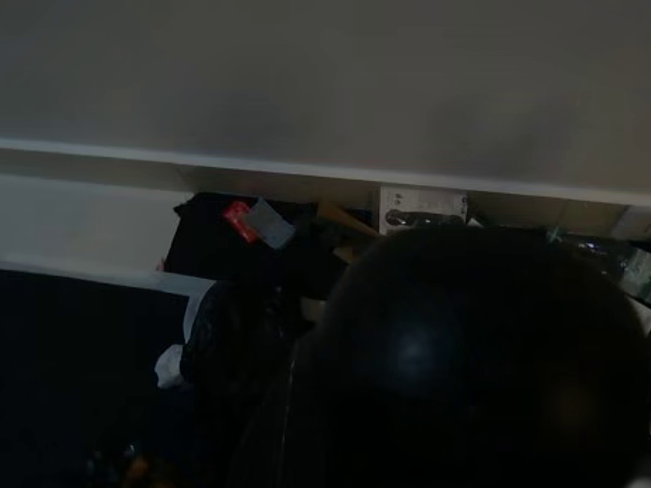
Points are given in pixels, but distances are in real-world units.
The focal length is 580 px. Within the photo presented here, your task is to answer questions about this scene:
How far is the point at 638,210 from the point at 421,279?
2.254 ft

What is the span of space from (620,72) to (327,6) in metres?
0.267

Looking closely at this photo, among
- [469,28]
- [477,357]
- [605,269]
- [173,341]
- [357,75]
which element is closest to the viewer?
[477,357]

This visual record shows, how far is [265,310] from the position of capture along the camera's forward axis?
69.9 cm

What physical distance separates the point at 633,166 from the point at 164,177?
23.88 inches

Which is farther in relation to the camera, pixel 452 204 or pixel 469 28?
pixel 452 204

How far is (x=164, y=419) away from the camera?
72.1 centimetres

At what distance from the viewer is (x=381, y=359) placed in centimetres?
7.0

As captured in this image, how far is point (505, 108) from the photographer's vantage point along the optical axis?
1.884ft

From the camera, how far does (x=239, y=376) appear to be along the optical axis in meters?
0.662

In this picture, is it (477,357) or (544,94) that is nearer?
(477,357)

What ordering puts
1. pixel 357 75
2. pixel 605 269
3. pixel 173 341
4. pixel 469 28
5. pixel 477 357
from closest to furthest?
pixel 477 357
pixel 469 28
pixel 357 75
pixel 605 269
pixel 173 341

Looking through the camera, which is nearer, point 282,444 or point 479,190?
point 282,444

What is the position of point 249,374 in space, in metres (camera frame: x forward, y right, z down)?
(0.665, -0.086, 0.150)

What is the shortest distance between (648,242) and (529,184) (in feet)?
0.569

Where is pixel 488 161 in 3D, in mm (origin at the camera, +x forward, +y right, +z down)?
(658, 190, -95)

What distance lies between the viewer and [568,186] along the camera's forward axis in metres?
0.669

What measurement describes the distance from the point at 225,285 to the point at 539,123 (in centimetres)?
39.9

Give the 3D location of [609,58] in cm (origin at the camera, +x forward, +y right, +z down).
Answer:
(48.9, 24.8, -16.2)

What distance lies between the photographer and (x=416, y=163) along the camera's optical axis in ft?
2.275

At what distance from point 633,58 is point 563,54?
0.058 meters

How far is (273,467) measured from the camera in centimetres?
6.5

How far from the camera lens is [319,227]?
793 mm
